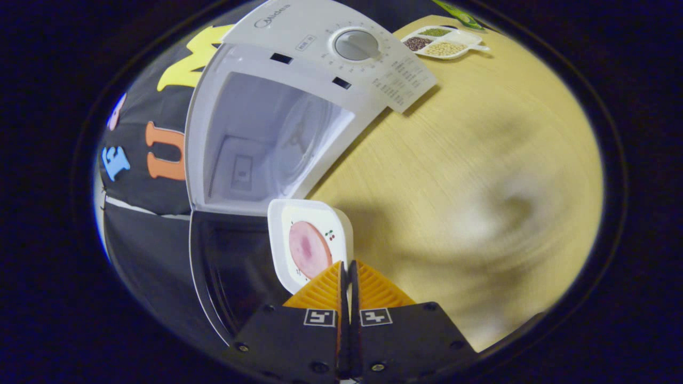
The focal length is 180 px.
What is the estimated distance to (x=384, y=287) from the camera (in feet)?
0.319

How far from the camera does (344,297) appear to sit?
0.291 feet

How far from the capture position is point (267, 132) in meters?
0.440

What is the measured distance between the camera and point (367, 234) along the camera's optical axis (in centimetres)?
23.8

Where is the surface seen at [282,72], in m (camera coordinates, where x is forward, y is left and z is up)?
(0.119, 0.060, 0.139)

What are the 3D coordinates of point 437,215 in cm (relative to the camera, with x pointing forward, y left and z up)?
(16.5, -10.3, -2.5)

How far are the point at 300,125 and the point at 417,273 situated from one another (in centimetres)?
37.6

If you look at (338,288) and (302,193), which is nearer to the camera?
(338,288)

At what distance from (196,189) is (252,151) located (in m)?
0.254

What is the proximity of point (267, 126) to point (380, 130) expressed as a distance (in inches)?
13.85

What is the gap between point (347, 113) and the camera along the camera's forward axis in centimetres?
22.1

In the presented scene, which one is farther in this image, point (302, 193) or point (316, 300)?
point (302, 193)

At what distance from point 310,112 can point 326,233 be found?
278 mm

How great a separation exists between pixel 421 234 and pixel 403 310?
0.428 feet

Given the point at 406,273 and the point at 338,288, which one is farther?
the point at 406,273

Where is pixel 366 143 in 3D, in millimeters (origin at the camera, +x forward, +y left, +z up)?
(255, -38, 93)

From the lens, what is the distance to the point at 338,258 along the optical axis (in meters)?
0.168

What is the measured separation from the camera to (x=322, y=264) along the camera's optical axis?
185 millimetres

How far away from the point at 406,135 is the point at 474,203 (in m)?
0.128

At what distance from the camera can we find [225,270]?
9.49 inches

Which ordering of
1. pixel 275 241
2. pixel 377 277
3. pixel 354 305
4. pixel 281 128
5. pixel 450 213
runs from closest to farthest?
pixel 354 305 → pixel 377 277 → pixel 450 213 → pixel 275 241 → pixel 281 128

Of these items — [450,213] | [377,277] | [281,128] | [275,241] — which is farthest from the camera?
[281,128]

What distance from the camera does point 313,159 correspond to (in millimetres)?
284
